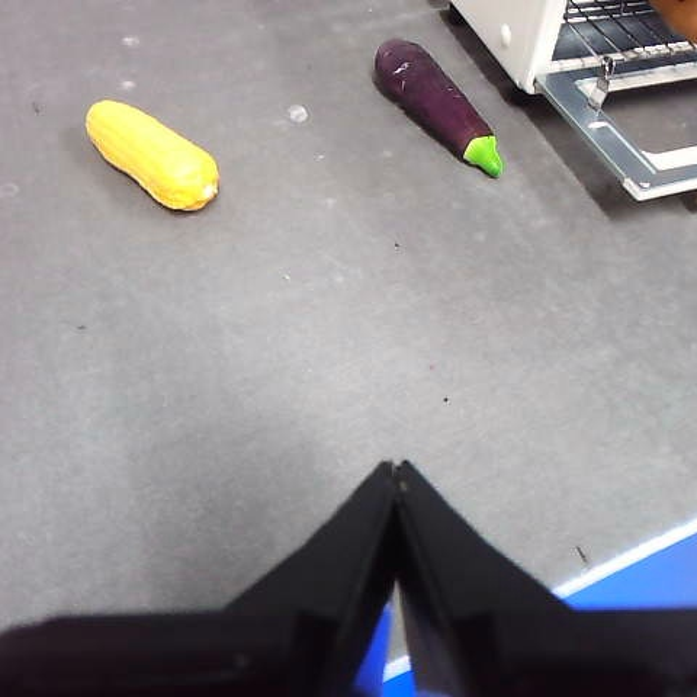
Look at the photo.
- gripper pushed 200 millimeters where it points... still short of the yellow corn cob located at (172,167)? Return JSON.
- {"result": true}
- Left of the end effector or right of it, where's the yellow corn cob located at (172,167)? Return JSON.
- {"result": "left"}
